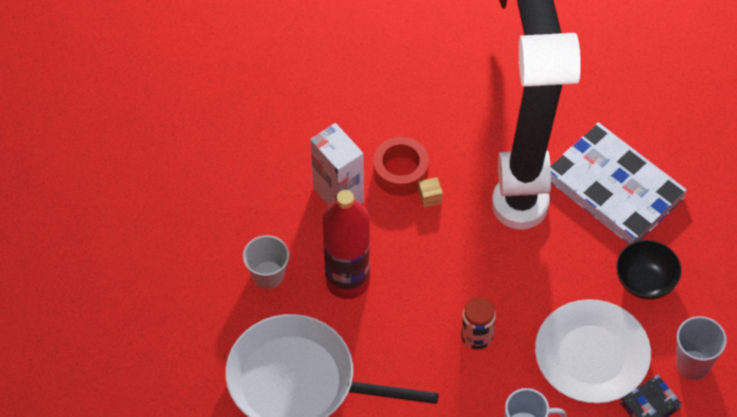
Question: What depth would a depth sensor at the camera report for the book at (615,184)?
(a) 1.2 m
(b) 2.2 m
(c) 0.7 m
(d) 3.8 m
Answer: d

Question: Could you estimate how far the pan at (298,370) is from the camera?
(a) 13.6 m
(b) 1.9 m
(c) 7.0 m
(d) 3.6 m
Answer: d

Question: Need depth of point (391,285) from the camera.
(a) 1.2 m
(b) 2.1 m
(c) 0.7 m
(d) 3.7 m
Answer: d

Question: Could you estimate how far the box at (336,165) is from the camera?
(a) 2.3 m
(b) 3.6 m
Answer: b

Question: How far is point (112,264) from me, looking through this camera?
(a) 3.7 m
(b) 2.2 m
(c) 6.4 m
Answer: a

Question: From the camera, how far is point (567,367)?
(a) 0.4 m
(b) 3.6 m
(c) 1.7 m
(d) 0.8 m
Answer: b

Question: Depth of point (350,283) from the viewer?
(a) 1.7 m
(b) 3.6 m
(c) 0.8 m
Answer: b

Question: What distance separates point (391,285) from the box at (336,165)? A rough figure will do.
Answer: 0.3 m

